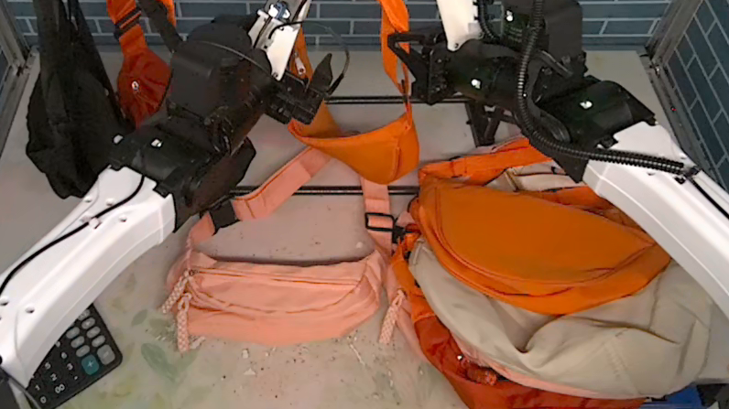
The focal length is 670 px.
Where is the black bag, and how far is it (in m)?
(75, 116), 0.834 m
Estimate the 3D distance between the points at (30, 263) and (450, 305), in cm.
47.9
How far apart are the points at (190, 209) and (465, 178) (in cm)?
54.2
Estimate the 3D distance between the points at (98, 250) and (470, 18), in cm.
41.1
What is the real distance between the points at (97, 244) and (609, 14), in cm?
103.5
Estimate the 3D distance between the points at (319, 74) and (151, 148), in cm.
20.2
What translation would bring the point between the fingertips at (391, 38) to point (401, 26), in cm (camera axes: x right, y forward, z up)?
0.9, -2.1, 1.1
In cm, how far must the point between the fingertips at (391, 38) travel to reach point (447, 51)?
10.4
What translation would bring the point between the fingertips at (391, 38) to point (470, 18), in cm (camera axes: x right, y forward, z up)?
6.8, -9.6, 1.0
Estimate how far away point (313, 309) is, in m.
0.85
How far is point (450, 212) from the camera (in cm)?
88.4
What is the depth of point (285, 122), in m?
0.72
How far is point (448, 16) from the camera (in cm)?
67.4
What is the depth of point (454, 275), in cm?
81.6
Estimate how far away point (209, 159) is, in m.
0.58
